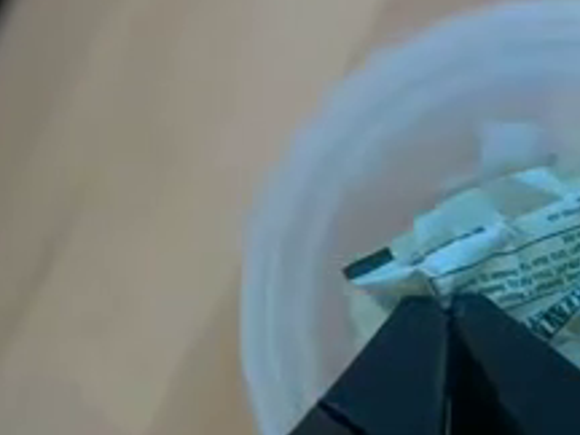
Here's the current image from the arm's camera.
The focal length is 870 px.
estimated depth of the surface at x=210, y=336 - 21.3 cm
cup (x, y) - x=304, y=205
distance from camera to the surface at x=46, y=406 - 22.4 cm
